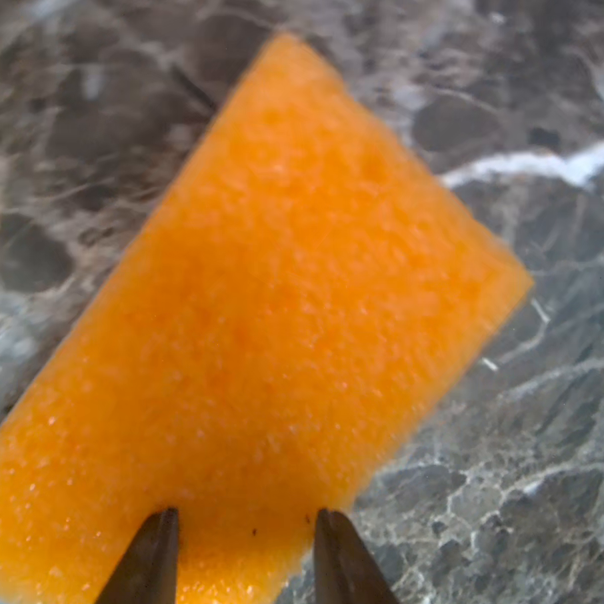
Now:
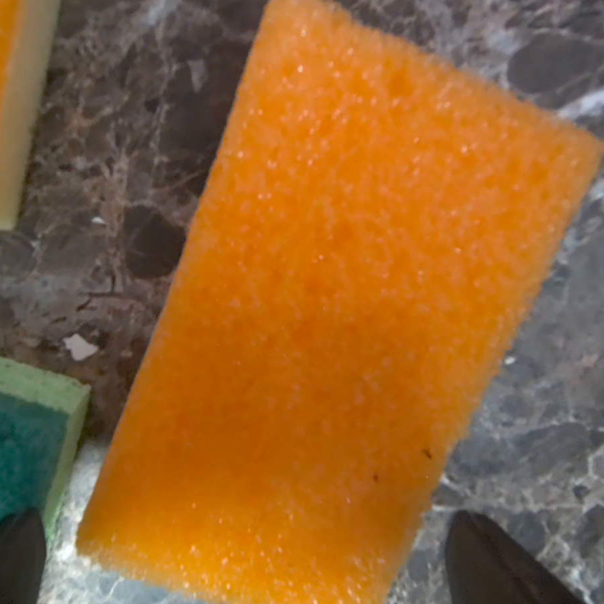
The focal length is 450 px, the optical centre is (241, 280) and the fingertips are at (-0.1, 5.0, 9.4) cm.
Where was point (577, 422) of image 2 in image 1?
[441, 464]
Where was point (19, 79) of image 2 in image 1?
out of view
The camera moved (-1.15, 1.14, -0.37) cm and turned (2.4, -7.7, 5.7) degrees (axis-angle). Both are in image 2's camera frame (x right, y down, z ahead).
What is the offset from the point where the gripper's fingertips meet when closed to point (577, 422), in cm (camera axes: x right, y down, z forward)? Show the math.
Same point in image 1: (441, 464)
Lens distortion: small
Without the rotation = (441, 464) rotated by (-2.4, 7.7, -5.7) degrees = (544, 476)
Disparity in y = 476 - 422 = 54 px
Pixels from centre = 476 - 280 = 196 px
Depth = (focal length × move down - pixels from centre × move ahead) / disparity = (450 × 1.14 - 196 × (-0.37)) / 54 = (513 - (-72.52)) / 54 = 585.52 / 54 = 10.8 cm
Right of the camera ≈ 8.1 cm
Down from the camera ≈ 3.2 cm
Offset = (right, down, depth) - fingertips = (8.1, 3.2, 10.8) - (-0.1, 5.0, 9.4) = (8.2, -1.8, 1.4) cm
Between the fingers? no
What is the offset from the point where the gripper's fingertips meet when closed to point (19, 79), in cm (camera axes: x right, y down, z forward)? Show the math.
Same point in image 1: out of view, so can't triangulate
Estimated depth ≈ 8.9 cm
Right of the camera ≈ -4.4 cm
Down from the camera ≈ -3.7 cm
Offset = (right, down, depth) - fingertips = (-4.4, -3.7, 8.9) - (-0.1, 5.0, 9.4) = (-4.3, -8.7, -0.5) cm
Between the fingers? no
